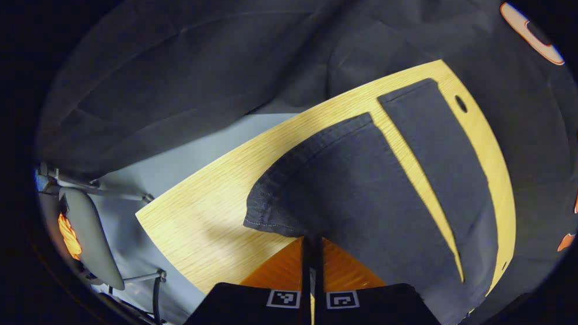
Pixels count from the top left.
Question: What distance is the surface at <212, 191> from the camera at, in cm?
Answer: 16.0

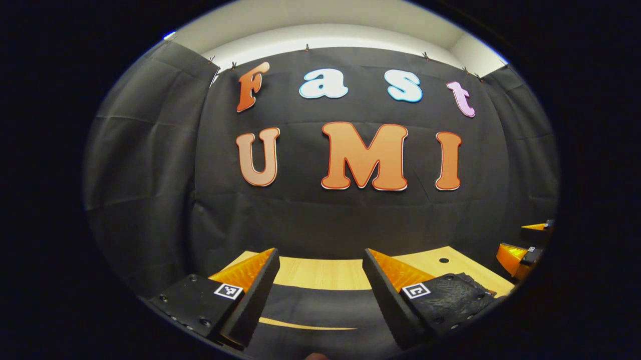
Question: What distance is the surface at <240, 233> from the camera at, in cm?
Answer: 83.2

